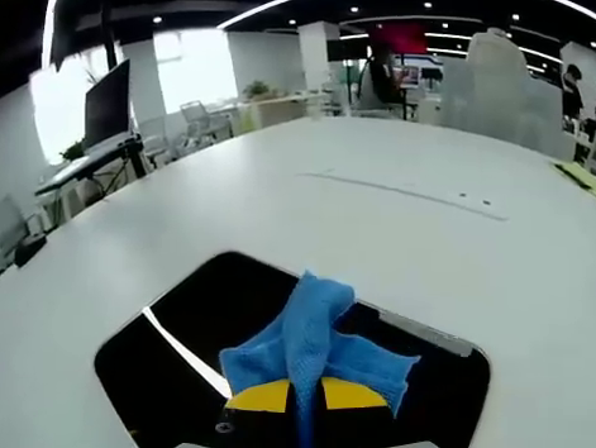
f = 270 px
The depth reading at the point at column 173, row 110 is 416 cm.
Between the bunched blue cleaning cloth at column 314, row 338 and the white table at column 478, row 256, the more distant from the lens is the white table.
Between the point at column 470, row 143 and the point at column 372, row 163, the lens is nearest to the point at column 372, row 163.
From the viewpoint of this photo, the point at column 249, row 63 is 498 cm away.
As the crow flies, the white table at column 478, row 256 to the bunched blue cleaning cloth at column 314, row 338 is 18 cm.
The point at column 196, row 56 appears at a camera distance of 417 cm.
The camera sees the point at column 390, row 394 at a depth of 10 cm.
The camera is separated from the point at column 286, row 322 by 13 cm.
